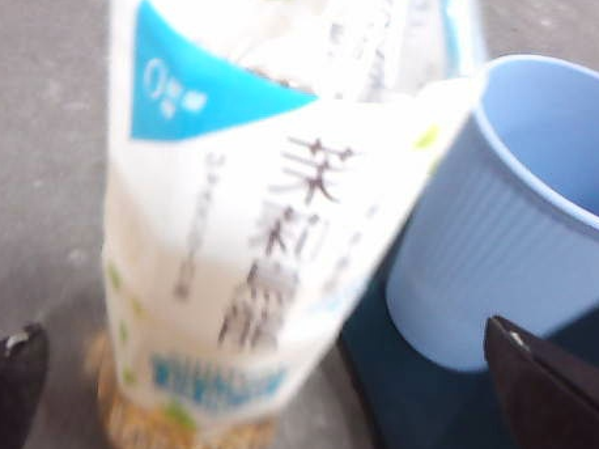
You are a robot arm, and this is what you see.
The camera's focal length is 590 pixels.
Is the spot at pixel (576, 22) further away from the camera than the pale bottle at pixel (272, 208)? Yes.
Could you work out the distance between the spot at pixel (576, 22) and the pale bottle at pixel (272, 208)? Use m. Somewhere around 0.491 meters.
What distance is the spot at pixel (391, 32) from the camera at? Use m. Looks like 0.125 meters.
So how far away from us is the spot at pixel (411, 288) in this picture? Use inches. It's 9.5 inches away.
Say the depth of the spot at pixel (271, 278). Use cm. The spot at pixel (271, 278) sits about 10.7 centimeters away.
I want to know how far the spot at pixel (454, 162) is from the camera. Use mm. I'd say 199 millimeters.
